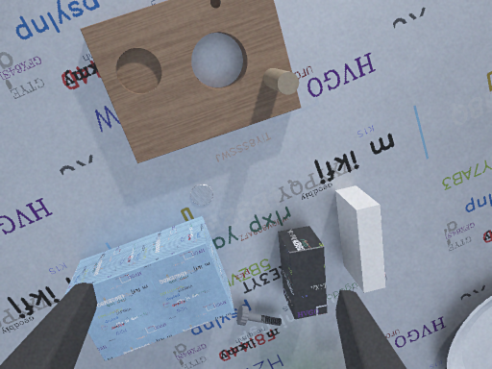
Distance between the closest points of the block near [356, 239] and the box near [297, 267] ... 1.2 in
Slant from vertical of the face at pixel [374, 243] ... 90°
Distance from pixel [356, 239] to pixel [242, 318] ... 5.5 in
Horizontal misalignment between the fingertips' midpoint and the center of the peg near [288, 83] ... 3.1 in
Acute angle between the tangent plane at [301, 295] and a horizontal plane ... 0°
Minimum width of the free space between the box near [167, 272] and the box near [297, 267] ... 2.2 in
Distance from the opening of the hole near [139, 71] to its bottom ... 0.2 in
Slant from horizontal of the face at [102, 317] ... 0°
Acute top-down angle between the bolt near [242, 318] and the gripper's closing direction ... 17°
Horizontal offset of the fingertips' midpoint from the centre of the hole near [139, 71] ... 2.4 in
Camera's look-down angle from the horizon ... 69°
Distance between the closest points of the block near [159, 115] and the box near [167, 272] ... 2.9 in
